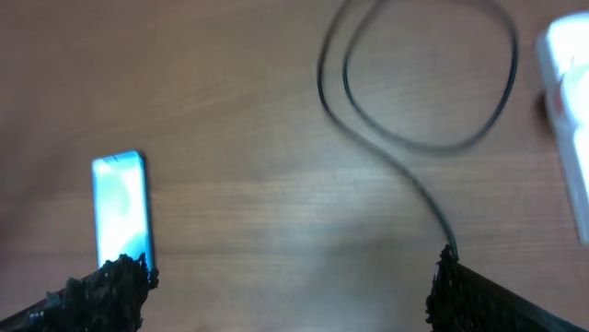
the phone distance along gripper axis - 24.6 cm.
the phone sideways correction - Left: 21.6 cm.
